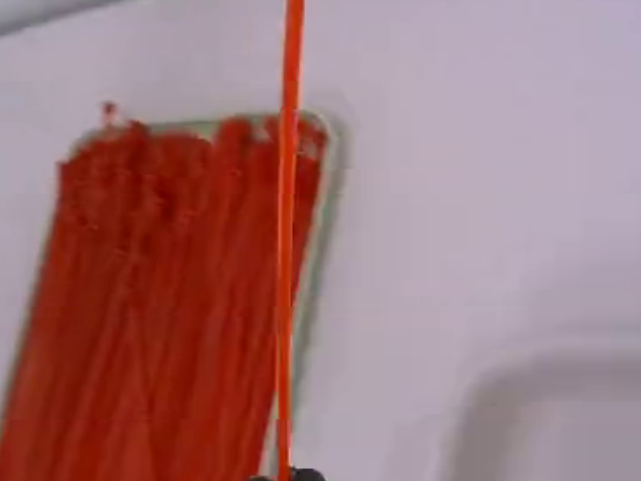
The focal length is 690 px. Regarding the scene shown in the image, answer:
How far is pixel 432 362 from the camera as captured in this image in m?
0.34

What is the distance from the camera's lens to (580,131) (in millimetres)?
337

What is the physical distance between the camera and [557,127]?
34.3 cm

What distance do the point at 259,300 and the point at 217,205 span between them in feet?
0.24

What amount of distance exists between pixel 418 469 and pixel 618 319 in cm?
11.5

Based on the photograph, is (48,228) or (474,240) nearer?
(474,240)

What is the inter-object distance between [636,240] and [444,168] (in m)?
0.10

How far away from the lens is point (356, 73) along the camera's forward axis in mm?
425

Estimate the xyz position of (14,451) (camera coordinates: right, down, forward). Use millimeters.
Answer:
(-225, 155, 490)

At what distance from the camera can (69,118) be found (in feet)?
1.93

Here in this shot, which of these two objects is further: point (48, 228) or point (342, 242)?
point (48, 228)

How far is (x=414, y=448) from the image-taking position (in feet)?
1.10

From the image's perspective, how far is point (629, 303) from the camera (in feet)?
0.99

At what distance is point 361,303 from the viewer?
37.5 cm

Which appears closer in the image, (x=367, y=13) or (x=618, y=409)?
(x=618, y=409)

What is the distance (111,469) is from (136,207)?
17.9cm

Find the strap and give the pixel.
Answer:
[293, 90]

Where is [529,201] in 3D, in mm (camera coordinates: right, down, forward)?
(100, -19, 340)
